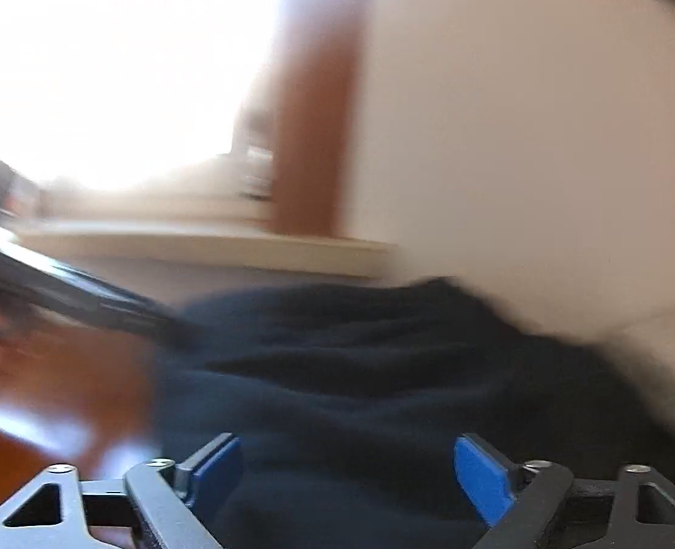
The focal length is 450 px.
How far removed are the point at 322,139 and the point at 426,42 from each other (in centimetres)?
16.8

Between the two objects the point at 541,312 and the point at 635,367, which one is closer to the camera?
the point at 635,367

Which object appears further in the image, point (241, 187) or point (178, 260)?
point (241, 187)

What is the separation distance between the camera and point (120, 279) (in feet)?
1.65

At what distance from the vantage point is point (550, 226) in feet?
1.69

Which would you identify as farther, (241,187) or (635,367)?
(241,187)

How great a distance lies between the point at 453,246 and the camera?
0.52 m

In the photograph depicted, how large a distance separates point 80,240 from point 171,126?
8.57 inches

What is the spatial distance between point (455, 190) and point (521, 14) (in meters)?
0.25

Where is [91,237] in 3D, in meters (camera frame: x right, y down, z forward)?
(-0.273, -0.048, 0.453)

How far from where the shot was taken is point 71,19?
1.748 ft

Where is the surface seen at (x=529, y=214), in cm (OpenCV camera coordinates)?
(23.0, -7.8, 51.0)

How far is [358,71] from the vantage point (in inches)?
18.17

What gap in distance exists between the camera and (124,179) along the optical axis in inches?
22.41

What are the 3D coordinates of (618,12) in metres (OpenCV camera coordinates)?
(0.362, -0.364, 0.441)

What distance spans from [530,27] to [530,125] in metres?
0.13

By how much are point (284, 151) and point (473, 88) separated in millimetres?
227

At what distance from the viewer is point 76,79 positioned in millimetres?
557

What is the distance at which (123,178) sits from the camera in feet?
1.87

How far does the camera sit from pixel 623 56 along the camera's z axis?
46.0 centimetres

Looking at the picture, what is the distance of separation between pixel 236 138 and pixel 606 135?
0.48 meters
